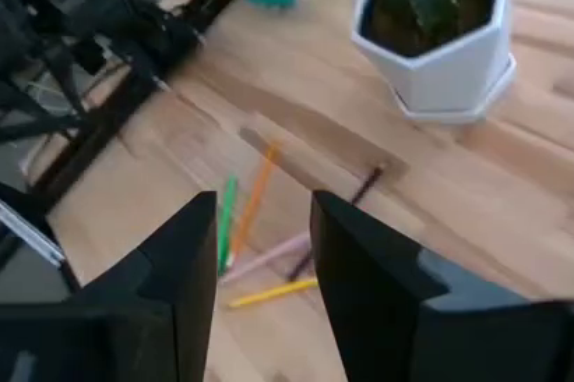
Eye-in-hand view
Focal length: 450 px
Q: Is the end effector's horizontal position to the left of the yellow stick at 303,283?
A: yes
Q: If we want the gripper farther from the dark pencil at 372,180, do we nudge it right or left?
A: left
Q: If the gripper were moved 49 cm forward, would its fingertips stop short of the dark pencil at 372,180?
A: no
